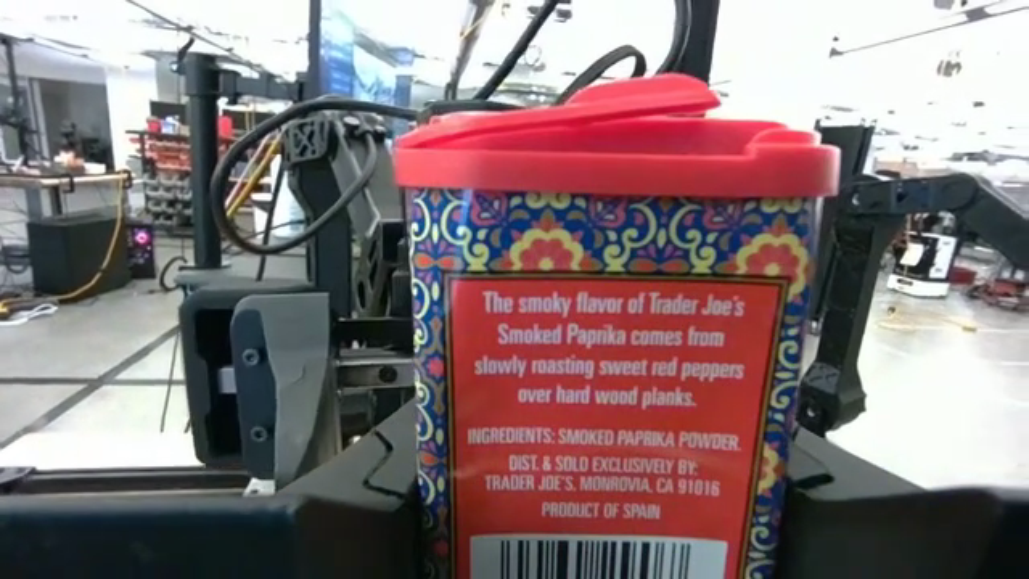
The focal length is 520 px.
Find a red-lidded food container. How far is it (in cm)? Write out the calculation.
Location: (613, 209)
Endpoints: (415, 327), (803, 327)
Apparent size = 803 - 415 = 388 px
Physical size: about 4.0 cm
Distance from the camera = focal length * physical size / apparent size = 520 * 4.0 / 388 = 5.4 cm
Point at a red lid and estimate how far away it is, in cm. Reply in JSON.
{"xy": [627, 142], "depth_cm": 5.4}
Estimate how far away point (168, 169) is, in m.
4.716
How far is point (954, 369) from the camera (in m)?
3.592
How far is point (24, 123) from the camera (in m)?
4.077
